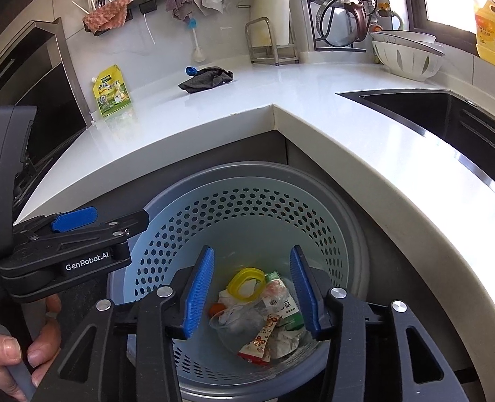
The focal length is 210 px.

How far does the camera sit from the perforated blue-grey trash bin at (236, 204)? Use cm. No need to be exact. I'd say 31 cm.
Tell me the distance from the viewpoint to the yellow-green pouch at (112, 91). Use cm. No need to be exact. I'd say 58 cm.
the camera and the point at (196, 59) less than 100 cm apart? Yes
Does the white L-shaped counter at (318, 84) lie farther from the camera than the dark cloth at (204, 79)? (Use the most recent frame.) No
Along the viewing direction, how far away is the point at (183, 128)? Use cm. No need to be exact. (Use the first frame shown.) About 24 cm from the camera.
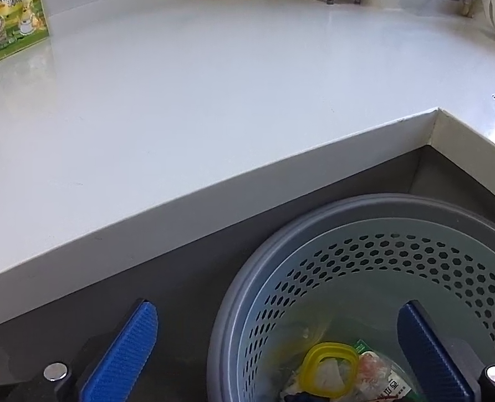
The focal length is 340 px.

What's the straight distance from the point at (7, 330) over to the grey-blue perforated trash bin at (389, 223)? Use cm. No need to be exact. I get 30 cm.
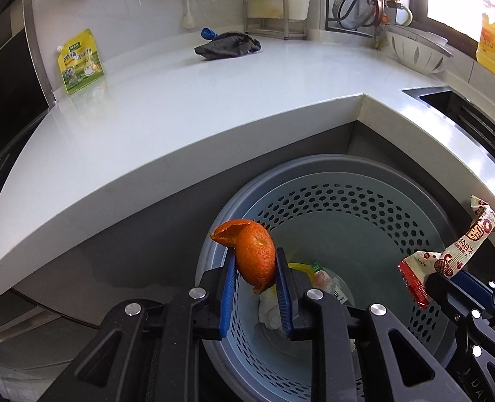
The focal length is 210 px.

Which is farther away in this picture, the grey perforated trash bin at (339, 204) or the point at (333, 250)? I'd go with the point at (333, 250).
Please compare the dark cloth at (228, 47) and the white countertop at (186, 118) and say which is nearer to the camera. The white countertop, by the look of it.
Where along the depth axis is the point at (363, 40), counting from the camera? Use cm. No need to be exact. That's 48 cm.
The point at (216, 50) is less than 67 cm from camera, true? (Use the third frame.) Yes
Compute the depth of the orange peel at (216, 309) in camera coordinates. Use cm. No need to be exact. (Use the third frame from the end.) About 37 cm.
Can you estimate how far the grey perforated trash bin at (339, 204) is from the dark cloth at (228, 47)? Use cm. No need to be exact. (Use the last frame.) About 31 cm.
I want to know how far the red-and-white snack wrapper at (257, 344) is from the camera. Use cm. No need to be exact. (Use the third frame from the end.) 28 cm or so.
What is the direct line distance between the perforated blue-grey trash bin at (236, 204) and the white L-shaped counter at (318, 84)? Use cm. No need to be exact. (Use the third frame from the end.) Around 24 cm, point to point.
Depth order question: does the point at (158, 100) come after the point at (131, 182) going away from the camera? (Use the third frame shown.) Yes
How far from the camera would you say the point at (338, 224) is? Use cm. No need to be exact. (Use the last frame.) The camera is 29 cm from the point at (338, 224).
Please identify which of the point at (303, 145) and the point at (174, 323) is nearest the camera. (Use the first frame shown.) Going with the point at (174, 323).
